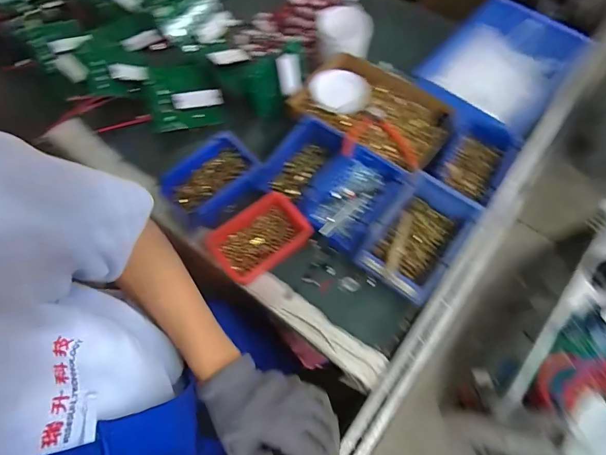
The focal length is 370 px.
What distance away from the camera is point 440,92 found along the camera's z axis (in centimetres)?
69.8

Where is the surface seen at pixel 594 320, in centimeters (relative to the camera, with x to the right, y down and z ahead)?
(32.4, 10.3, 42.6)

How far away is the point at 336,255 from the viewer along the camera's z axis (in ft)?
2.079

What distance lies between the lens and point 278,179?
671 millimetres

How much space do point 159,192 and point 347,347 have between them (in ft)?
1.363

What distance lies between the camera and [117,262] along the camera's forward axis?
1.089 ft

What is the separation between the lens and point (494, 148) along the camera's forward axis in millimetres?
667

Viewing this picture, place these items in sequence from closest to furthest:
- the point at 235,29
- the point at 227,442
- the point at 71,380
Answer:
the point at 71,380, the point at 227,442, the point at 235,29

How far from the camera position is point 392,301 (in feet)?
1.969

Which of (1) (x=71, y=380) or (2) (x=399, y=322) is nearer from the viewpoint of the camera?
(1) (x=71, y=380)

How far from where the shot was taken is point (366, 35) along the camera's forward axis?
72.7cm

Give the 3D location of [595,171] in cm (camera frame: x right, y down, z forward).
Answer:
(52.4, -10.0, 68.4)

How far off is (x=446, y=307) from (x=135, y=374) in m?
0.528

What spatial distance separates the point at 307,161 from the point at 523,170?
0.423 metres

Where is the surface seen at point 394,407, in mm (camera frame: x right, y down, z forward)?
(138, 271, 566)

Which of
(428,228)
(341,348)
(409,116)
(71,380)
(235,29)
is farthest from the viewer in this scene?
(235,29)

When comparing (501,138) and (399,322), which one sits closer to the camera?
(399,322)

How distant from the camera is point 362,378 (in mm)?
565

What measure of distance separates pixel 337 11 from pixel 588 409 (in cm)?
73.5

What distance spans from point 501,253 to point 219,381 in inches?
21.61

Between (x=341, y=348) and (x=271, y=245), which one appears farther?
(x=271, y=245)

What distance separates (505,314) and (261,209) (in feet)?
1.391

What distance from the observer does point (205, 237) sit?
2.069 feet
